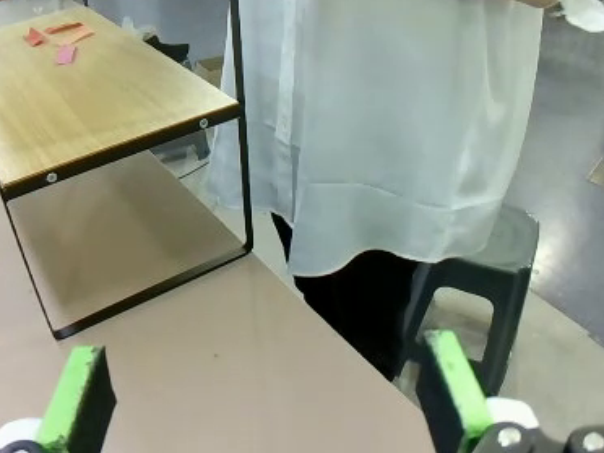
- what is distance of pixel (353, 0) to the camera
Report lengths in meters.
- 0.541 meters
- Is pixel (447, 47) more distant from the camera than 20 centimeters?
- Yes
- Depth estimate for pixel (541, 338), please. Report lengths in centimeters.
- 149.1 centimeters
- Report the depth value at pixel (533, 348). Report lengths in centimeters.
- 146.7 centimeters
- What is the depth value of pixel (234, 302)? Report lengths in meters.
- 0.520 meters
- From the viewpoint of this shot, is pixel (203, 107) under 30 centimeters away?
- No
